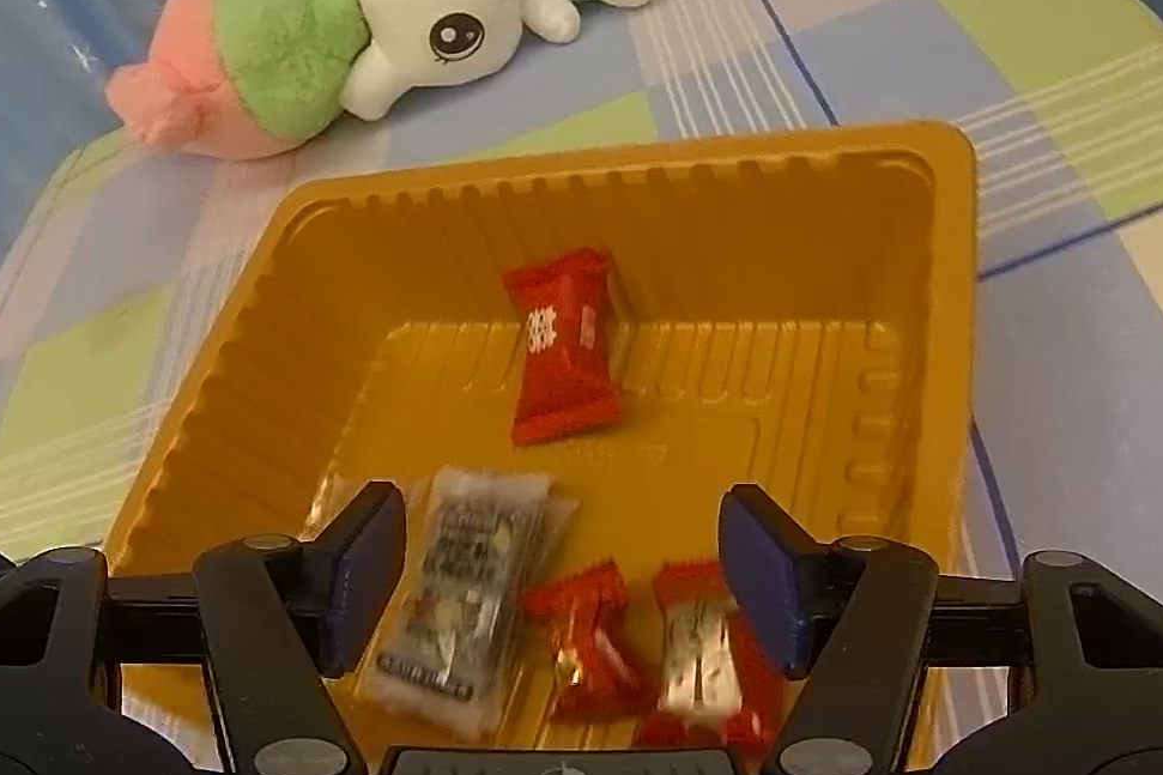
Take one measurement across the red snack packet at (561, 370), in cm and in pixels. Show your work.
Real size ≈ 6.2 cm
Endpoints: (551, 261), (567, 434)
Size in the image = √((567 - 551)² + (434 - 261)²) = 174 px
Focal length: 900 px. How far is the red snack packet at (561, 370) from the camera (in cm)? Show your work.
Distance = focal length × real size / size in the image = 900 × 6.2 / 174 = 32.1 cm
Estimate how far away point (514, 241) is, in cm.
32.8
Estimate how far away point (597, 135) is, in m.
0.42
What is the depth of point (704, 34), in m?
0.44
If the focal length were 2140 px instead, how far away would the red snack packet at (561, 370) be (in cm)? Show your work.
Distance = focal length × real size / size in the image = 2140 × 6.2 / 174 = 76.3 cm
